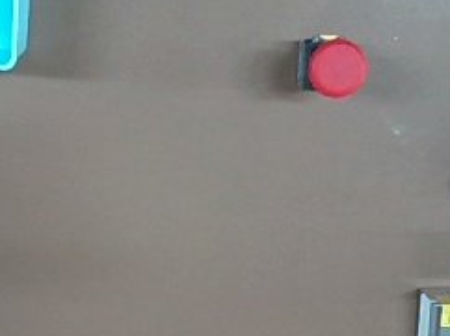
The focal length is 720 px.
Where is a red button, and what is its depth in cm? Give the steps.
Pixel: (337, 62)
Edges: (309, 68), (367, 68)
Apparent size = 367 - 309 = 58 px
Real size ~ 3.8 cm
Distance from the camera = focal length * real size / apparent size = 720 * 3.8 / 58 = 47.2 cm
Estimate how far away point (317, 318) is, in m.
0.601
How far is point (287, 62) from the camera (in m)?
0.551
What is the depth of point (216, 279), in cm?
59.4
